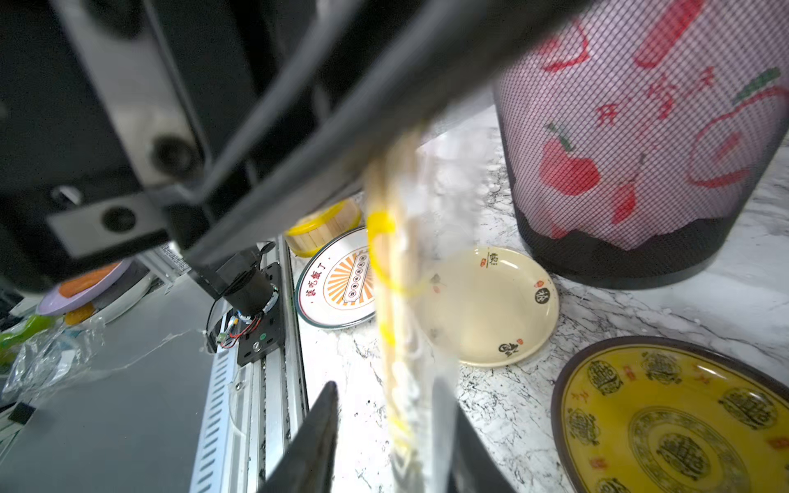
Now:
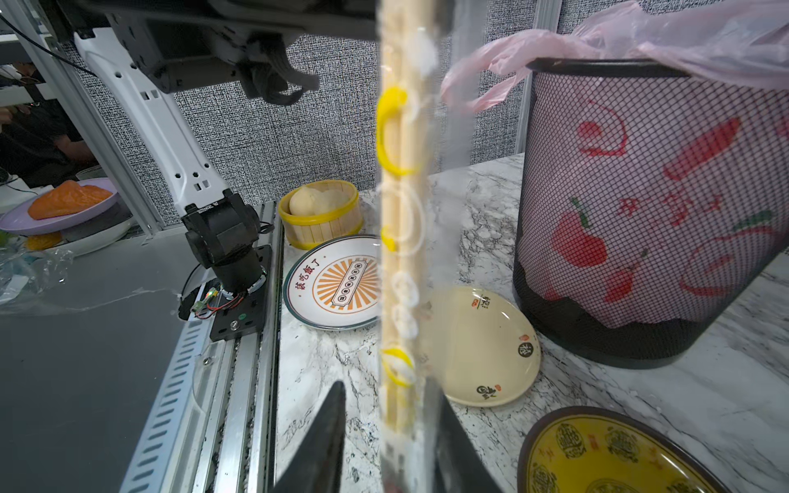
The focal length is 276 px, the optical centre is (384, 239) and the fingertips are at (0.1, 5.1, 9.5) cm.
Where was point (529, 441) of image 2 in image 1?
[559, 388]
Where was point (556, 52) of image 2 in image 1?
out of view
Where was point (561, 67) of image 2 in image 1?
out of view
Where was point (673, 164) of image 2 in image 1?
[642, 50]
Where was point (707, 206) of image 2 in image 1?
[693, 85]
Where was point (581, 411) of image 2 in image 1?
[610, 343]
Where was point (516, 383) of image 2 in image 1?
[538, 332]
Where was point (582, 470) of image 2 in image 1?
[622, 404]
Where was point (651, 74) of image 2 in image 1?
out of view
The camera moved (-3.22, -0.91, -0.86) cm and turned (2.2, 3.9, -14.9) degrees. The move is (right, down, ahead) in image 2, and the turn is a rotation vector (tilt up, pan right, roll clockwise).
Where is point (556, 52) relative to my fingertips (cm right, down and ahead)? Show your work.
In image 1: out of view, so can't triangulate
Depth ≈ 20.8 cm
Right of the camera ≈ 13.0 cm
Down from the camera ≈ -13.2 cm
Offset = (right, down, depth) − fingertips = (13.0, -13.2, 20.8) − (0.1, 5.1, 9.5) = (12.9, -18.3, 11.3) cm
Would closing now pinch that exact spot? no
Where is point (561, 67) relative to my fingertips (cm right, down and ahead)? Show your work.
In image 1: out of view, so can't triangulate
Depth ≈ 20.4 cm
Right of the camera ≈ 13.1 cm
Down from the camera ≈ -11.9 cm
Offset = (right, down, depth) − fingertips = (13.1, -11.9, 20.4) − (0.1, 5.1, 9.5) = (13.0, -17.0, 10.9) cm
Would closing now pinch that exact spot? no
